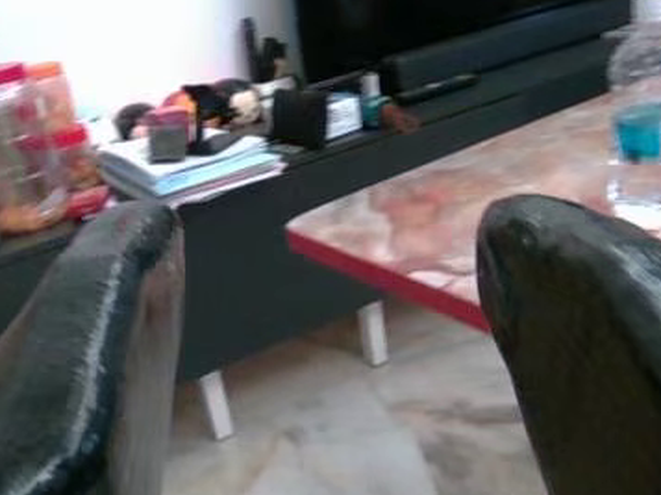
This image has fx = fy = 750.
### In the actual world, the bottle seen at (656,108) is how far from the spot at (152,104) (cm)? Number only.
124.4

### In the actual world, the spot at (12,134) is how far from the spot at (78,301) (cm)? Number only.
119.1

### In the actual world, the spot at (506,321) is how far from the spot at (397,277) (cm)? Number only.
40.0

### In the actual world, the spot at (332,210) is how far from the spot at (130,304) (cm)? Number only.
55.1

